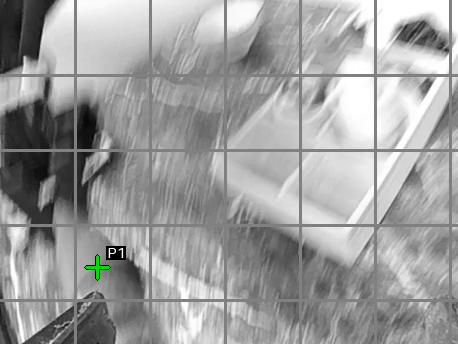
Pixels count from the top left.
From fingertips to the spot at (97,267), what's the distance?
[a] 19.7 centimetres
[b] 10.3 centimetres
[b] 10.3 centimetres
